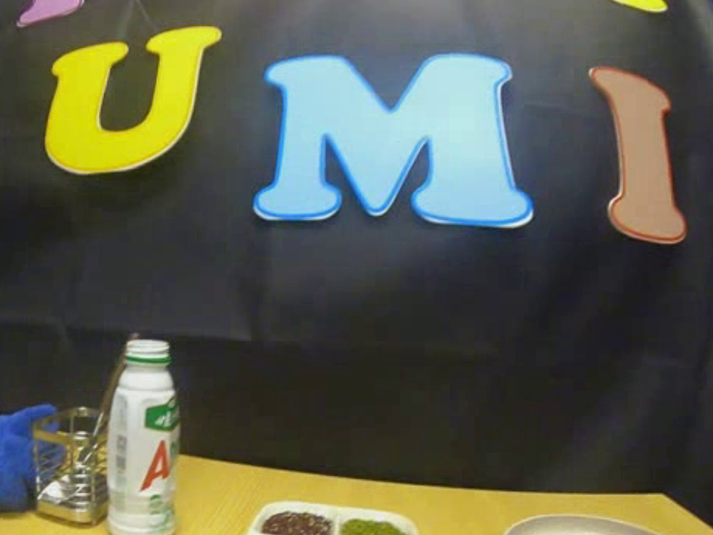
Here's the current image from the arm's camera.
Estimate depth: the surface at [489, 296]. In centimetres, please. A rough figure will do. Leave out the unit.

60

I need to know if the surface at [34, 461] is closer than 20 centimetres to the camera.

no

Which is further into the scene, the white bottle at pixel [141, 462] or the surface at [595, 296]?

surface at [595, 296]

Let me check the distance from the white bottle at pixel [141, 462] to the surface at [468, 224]. In centimetres, please. A rough figure will do. Leave out the unit.

48

Need depth of the surface at [468, 224] from the camera. In centimetres, please. A rough figure will do. Leave out the unit.

62

What's the distance to the surface at [236, 141] from the camera position, in centimetres? A rough figure will do. Leave out the unit.

67

How far is the surface at [172, 241] from where the picture was taken, in centimetres? A rough figure will do. Leave out the unit.

65

